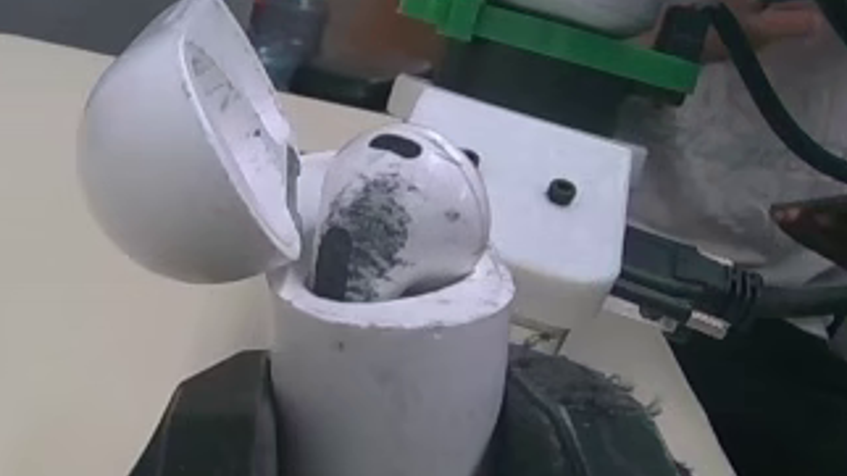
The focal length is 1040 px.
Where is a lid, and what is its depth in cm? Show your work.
Pixel: (182, 145)
Endpoints: (131, 45), (247, 277)
Size in pixels = √((247 - 131)² + (277 - 45)²) = 259 px
Real size ≈ 2.1 cm
Distance from the camera = focal length · real size / size in pixels = 1040 · 2.1 / 259 = 8.4 cm
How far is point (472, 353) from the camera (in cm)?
7.9
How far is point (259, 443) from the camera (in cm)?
7.5
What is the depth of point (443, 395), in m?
0.079
